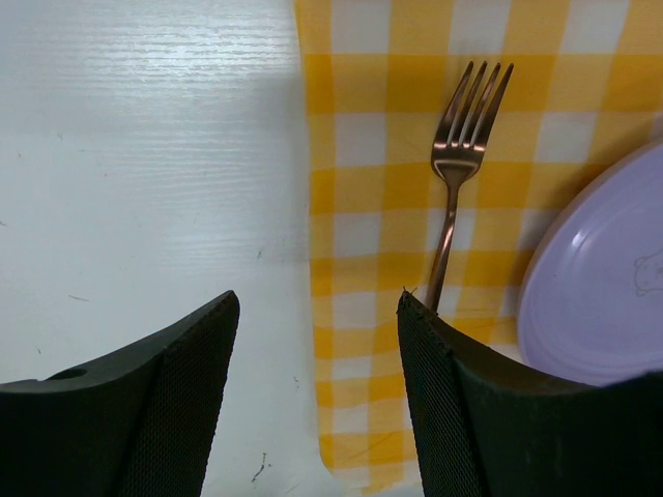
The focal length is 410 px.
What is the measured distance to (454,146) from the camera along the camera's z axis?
20.3 cm

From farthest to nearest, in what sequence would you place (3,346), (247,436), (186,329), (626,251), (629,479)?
(247,436), (3,346), (626,251), (186,329), (629,479)

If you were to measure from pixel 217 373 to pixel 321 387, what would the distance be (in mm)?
161

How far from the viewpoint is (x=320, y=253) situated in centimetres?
22.4

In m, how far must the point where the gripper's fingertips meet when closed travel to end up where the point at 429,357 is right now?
0.057

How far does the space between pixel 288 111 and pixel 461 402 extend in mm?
160

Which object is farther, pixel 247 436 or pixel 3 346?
pixel 247 436

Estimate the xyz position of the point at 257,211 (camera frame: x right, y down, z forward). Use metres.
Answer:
(-0.040, -0.022, 0.221)

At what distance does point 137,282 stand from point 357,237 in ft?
0.440

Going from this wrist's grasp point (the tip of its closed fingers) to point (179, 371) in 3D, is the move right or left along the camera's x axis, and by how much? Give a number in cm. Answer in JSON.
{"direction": "left", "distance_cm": 3.0}

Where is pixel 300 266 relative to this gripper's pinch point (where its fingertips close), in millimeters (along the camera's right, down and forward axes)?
(-12, -8, 89)

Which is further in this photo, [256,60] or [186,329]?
[256,60]

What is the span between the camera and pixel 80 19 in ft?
0.574

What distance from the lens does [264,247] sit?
0.232 meters

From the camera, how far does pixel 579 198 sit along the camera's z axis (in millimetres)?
197

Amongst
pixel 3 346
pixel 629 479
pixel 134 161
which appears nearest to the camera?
pixel 629 479

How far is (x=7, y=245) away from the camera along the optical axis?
0.227m

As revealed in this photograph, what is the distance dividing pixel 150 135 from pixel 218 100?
39 millimetres

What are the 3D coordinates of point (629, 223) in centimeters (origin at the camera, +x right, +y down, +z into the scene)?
(16.4, -1.6, 22.1)

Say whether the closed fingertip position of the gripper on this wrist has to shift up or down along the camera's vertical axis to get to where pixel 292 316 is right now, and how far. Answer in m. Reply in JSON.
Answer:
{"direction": "down", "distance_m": 0.024}

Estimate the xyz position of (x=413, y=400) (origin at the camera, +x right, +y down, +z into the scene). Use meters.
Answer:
(0.024, 0.044, 0.120)

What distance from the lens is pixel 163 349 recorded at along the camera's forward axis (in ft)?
0.298

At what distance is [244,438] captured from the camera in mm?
314

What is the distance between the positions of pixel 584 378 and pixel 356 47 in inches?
10.08

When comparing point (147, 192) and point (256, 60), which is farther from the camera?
point (147, 192)

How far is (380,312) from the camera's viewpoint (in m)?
0.244

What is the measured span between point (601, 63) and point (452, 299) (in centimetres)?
14.0
